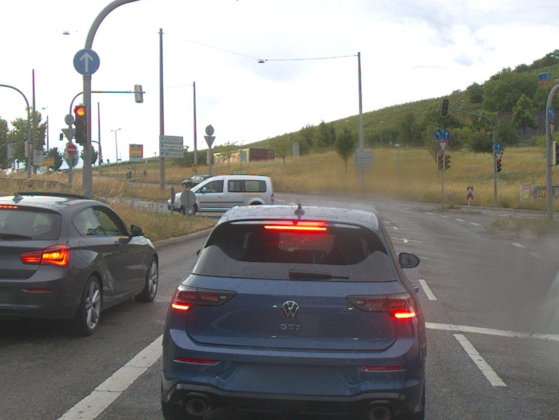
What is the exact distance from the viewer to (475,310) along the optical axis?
11.3 metres

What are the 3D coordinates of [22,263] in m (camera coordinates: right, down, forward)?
(-2.57, 0.50, 7.96)

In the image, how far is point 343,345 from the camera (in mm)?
4688

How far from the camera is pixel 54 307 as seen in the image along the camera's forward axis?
7.88 metres

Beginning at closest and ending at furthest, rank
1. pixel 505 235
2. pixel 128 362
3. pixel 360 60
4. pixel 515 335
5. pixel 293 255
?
pixel 293 255 < pixel 128 362 < pixel 515 335 < pixel 505 235 < pixel 360 60

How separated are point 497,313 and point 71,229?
240 inches

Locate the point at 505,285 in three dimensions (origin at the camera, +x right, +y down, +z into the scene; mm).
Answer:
(4222, 1344, 14549)

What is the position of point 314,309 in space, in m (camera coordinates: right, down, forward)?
(0.21, 0.57, 4.69)

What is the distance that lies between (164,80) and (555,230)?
3890 cm

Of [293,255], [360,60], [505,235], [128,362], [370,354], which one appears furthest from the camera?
[360,60]

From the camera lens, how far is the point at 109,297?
9173mm

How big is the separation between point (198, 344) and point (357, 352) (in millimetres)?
945

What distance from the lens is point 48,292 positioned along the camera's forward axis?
789 centimetres

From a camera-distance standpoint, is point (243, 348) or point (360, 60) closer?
point (243, 348)

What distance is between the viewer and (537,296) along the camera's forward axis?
13097 mm

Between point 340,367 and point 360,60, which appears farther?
point 360,60

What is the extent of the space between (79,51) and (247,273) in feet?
46.5

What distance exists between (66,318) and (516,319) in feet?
19.4

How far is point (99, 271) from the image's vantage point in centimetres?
878

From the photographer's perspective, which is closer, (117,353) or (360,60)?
(117,353)

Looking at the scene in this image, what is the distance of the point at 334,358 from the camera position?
4.66 metres

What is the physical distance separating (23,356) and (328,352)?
13.0ft

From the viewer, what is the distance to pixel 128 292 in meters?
9.92
